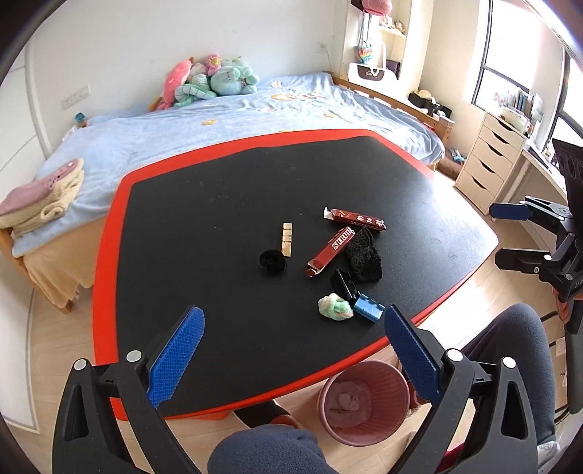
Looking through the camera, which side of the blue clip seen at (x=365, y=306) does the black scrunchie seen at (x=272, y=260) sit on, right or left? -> left
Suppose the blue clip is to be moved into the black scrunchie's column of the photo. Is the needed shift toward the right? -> no
